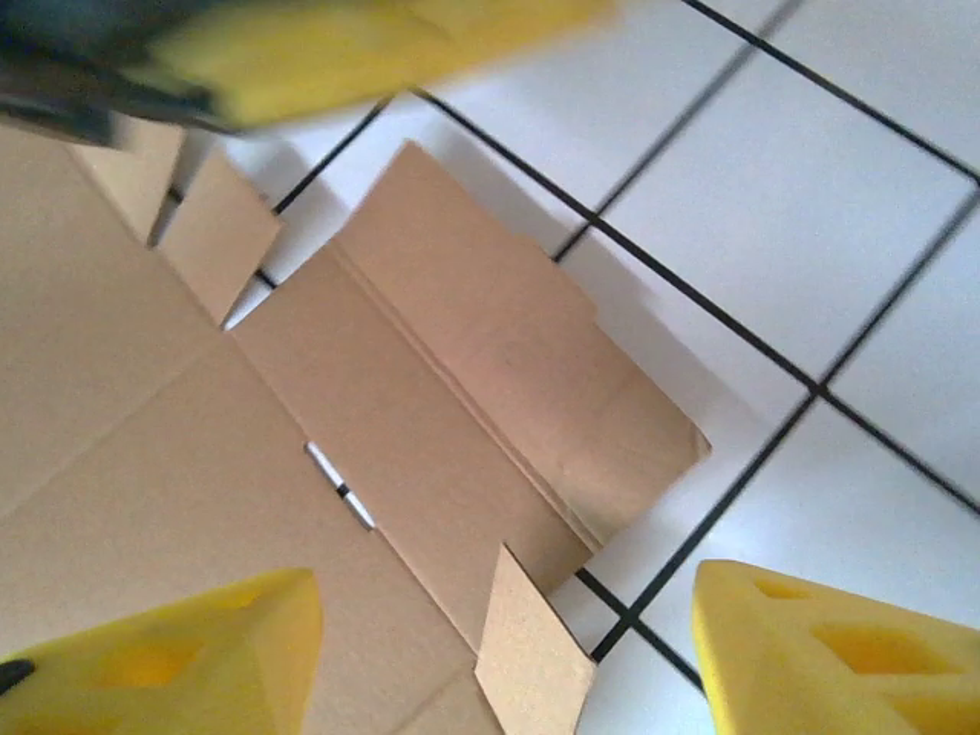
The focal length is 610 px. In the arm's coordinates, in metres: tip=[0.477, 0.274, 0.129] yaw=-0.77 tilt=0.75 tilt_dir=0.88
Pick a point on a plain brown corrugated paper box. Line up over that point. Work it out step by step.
Plain brown corrugated paper box: pixel (431, 351)
Spot straight below the gripper: (522, 576)
Offset right in the picture ≈ -0.032 m
Offset up in the picture ≈ 0.078 m
Picture right, in the arm's axes = (cos(yaw), sin(yaw)) = (cos(-0.77), sin(-0.77)) = (0.718, -0.696)
Picture up, in the arm's axes = (-sin(yaw), cos(yaw)) = (0.696, 0.718)
Move = offset right × picture right + offset up × picture up = -0.032 × (0.718, -0.696) + 0.078 × (0.696, 0.718) = (0.031, 0.078) m
New position = tip + move = (0.477, 0.274) + (0.031, 0.078) = (0.508, 0.352) m
Distance to move = √(0.031² + 0.078²) = 0.084 m
Lined up already (within 0.02 m)? 0.084 ≥ 0.02, so no
